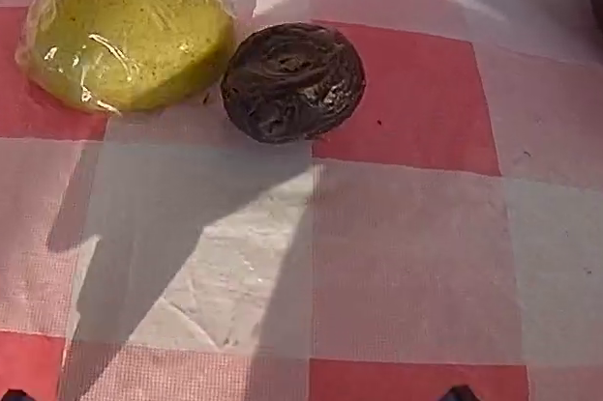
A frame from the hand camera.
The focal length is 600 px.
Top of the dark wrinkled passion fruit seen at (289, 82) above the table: 2.6 cm
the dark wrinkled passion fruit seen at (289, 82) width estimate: 3.6 cm
